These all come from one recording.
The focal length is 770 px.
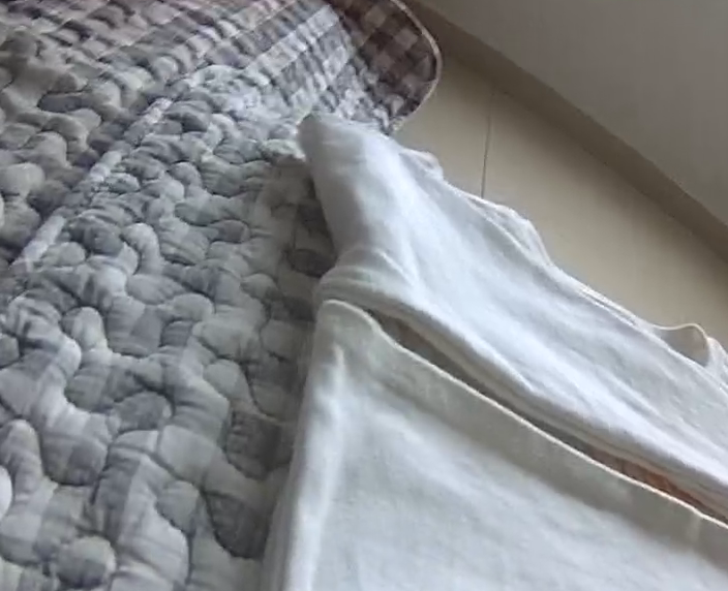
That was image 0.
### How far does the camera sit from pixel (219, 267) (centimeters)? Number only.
26.1

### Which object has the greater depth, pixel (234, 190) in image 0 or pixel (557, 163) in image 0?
pixel (557, 163) in image 0

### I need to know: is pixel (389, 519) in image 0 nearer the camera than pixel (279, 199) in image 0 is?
yep

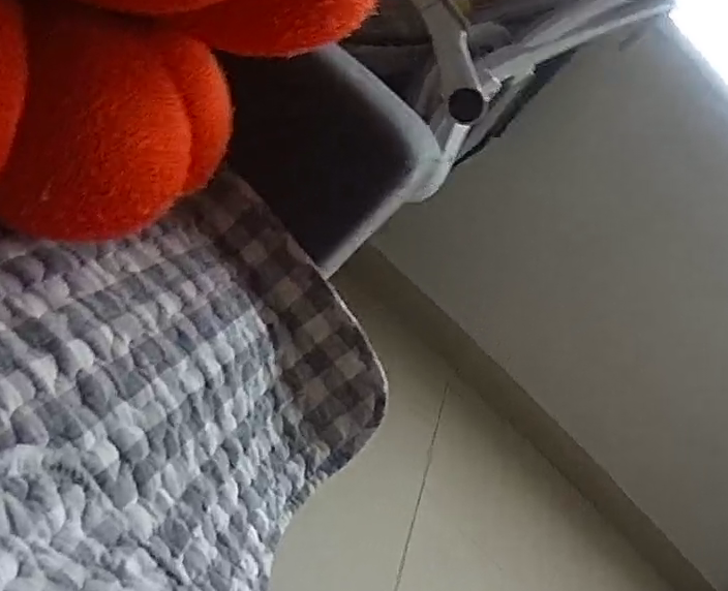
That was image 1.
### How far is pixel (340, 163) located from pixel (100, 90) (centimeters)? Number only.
23.0

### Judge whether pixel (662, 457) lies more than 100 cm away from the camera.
yep

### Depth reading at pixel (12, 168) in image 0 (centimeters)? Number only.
26.7

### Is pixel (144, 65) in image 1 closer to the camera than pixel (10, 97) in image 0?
nope

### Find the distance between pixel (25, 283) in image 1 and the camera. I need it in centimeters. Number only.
32.4

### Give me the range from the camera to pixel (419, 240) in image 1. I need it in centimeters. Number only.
209.0

